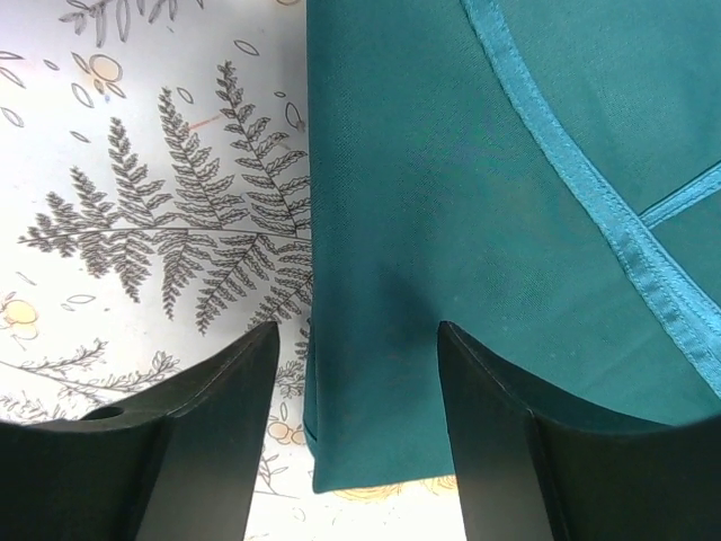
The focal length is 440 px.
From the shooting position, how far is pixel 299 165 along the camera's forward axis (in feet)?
0.463

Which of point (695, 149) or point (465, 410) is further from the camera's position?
point (695, 149)

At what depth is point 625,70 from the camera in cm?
13.2

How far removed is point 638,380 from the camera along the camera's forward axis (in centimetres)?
18.7

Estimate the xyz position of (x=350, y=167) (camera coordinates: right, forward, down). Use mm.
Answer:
(-3, 136, -33)

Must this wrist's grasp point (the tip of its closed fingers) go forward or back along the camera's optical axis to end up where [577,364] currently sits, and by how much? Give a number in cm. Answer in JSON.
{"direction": "forward", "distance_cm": 3.2}

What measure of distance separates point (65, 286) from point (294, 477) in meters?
0.123

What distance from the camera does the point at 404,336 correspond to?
16.0 cm

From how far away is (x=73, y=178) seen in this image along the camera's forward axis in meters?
0.137

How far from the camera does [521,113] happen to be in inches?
5.38

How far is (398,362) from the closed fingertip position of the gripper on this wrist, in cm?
2.4

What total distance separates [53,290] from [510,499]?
6.16 inches

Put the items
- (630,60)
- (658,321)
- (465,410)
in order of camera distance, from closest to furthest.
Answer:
1. (465,410)
2. (630,60)
3. (658,321)

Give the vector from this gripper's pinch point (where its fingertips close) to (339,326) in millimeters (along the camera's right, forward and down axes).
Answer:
(-6, 3, -2)

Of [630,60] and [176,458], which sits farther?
[630,60]

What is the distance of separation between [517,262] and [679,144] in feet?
0.210

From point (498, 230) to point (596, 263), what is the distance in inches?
1.65

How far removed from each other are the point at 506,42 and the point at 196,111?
93 mm

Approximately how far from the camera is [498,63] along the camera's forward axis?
0.424ft

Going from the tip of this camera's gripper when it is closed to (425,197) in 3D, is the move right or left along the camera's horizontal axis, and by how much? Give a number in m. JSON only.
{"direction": "right", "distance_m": 0.022}

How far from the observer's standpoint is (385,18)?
0.396 feet

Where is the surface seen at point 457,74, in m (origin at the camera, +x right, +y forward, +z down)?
(0.029, 0.130, -0.059)

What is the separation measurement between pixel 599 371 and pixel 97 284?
0.198 metres

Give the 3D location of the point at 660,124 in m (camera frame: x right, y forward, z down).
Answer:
(0.097, 0.141, -0.049)

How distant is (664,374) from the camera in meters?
0.187

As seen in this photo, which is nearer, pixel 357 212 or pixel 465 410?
pixel 465 410

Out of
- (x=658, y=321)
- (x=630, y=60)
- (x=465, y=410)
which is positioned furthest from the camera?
(x=658, y=321)
